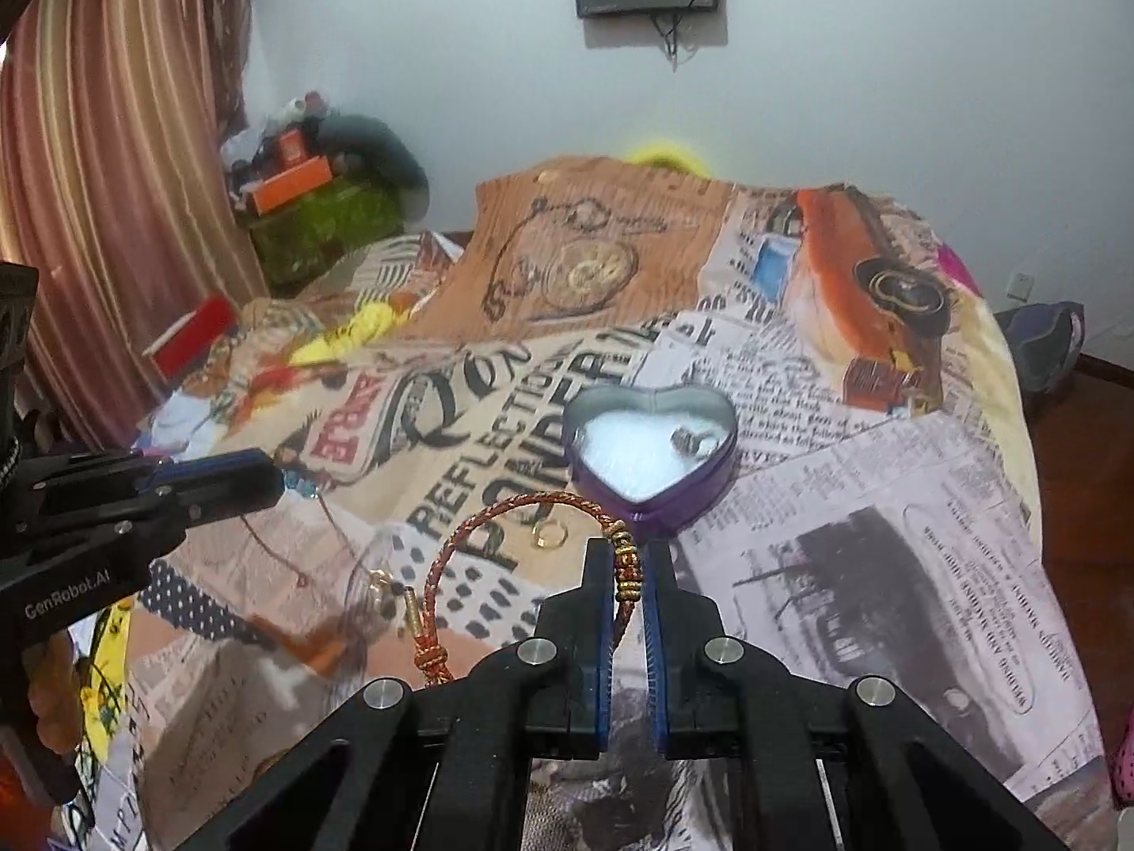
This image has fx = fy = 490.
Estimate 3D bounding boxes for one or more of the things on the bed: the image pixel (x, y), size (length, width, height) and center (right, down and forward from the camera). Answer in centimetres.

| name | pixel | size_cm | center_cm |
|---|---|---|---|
| purple heart-shaped box | [656, 460] | [10.0, 9.4, 2.8] | [4.9, 1.5, 27.2] |

